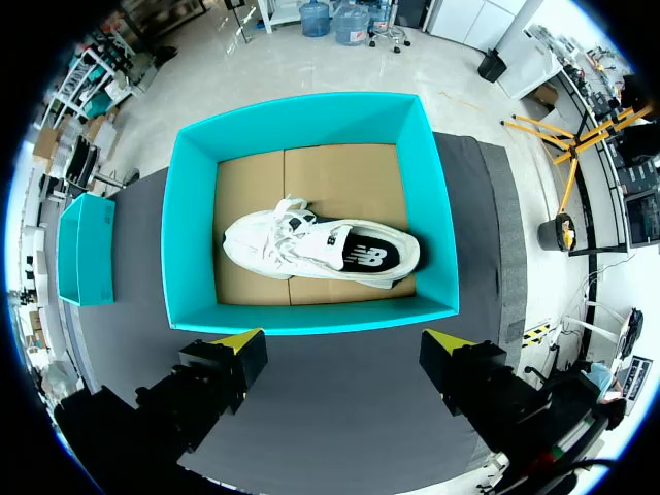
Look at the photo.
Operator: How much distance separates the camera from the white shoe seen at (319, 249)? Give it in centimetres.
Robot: about 24.7cm
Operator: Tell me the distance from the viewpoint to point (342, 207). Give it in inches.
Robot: about 14.1in
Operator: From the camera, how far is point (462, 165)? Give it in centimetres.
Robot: about 37.3cm
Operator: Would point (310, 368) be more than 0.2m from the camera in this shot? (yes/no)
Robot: yes
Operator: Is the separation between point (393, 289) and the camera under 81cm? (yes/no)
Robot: yes
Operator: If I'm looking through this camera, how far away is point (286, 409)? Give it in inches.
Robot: about 13.4in
